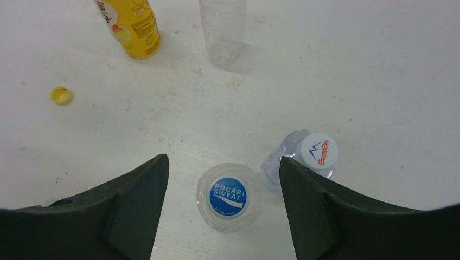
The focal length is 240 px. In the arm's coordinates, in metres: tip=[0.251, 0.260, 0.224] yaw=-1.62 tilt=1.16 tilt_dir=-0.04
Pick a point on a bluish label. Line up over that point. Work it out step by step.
Bluish label: pixel (227, 193)
Where the gripper would land: (227, 182)
Offset right in the picture ≈ 0.002 m
Offset up in the picture ≈ -0.022 m
Picture right, in the arm's axes = (cos(yaw), sin(yaw)) = (cos(-1.62), sin(-1.62)) = (-0.049, -0.999)
Picture up, in the arm's axes = (-sin(yaw), cos(yaw)) = (0.999, -0.049)
Move = offset right × picture right + offset up × picture up = 0.002 × (-0.049, -0.999) + (-0.022) × (0.999, -0.049) = (-0.022, -0.001) m
New position = tip + move = (0.251, 0.260) + (-0.022, -0.001) = (0.229, 0.259) m
Distance to move = √((-0.022)² + (-0.001)²) = 0.022 m
Lined up already (within 0.02 m)? 0.022 ≥ 0.02, so no
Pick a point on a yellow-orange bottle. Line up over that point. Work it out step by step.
Yellow-orange bottle: pixel (128, 16)
Where the gripper would land: (227, 182)
Offset right in the picture ≈ -0.141 m
Offset up in the picture ≈ 0.226 m
Picture right, in the arm's axes = (cos(yaw), sin(yaw)) = (cos(-1.62), sin(-1.62)) = (-0.049, -0.999)
Picture up, in the arm's axes = (-sin(yaw), cos(yaw)) = (0.999, -0.049)
Move = offset right × picture right + offset up × picture up = -0.141 × (-0.049, -0.999) + 0.226 × (0.999, -0.049) = (0.233, 0.130) m
New position = tip + move = (0.251, 0.260) + (0.233, 0.130) = (0.484, 0.390) m
Distance to move = √(0.233² + 0.130²) = 0.267 m
Lined up already (within 0.02 m)? 0.267 ≥ 0.02, so no
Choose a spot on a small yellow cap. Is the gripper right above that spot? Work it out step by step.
Small yellow cap: pixel (61, 96)
Where the gripper would land: (227, 182)
Offset right in the picture ≈ -0.286 m
Offset up in the picture ≈ 0.145 m
Picture right, in the arm's axes = (cos(yaw), sin(yaw)) = (cos(-1.62), sin(-1.62)) = (-0.049, -0.999)
Picture up, in the arm's axes = (-sin(yaw), cos(yaw)) = (0.999, -0.049)
Move = offset right × picture right + offset up × picture up = -0.286 × (-0.049, -0.999) + 0.145 × (0.999, -0.049) = (0.159, 0.279) m
New position = tip + move = (0.251, 0.260) + (0.159, 0.279) = (0.410, 0.539) m
Distance to move = √(0.159² + 0.279²) = 0.321 m
Lined up (within 0.02 m)? 0.321 ≥ 0.02, so no
